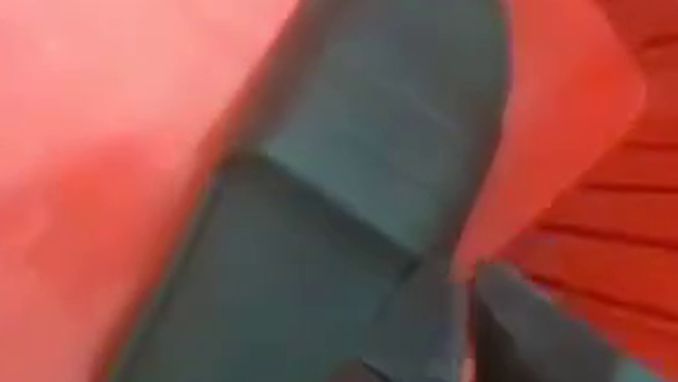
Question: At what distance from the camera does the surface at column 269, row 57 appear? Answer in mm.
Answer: That's 331 millimeters.

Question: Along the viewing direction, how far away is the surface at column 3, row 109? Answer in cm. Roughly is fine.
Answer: Maybe 31 centimeters.

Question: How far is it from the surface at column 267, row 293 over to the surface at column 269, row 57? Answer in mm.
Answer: Around 100 millimeters, point to point.

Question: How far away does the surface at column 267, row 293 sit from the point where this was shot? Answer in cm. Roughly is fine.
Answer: Roughly 31 centimeters.

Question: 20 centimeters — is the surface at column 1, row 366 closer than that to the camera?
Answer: Nope.

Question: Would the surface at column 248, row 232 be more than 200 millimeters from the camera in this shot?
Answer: Yep.

